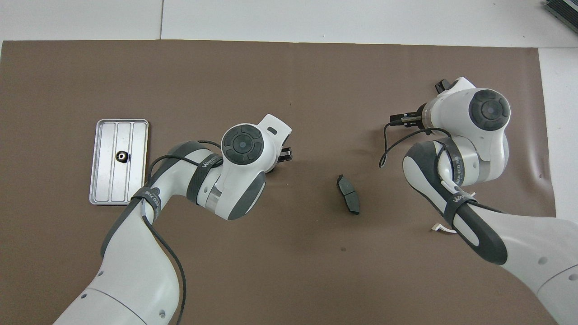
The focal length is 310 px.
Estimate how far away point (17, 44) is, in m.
0.930
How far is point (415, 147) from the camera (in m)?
0.584
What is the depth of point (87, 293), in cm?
36.6
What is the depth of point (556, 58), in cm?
92.8
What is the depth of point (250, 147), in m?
0.514
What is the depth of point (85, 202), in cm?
85.0
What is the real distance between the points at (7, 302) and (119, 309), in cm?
74.2
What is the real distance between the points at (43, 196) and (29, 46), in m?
0.462
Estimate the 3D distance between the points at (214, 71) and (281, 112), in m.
0.233
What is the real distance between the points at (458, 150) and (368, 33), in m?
0.538
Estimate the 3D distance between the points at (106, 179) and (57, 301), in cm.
33.8
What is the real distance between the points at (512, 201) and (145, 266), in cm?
93.6
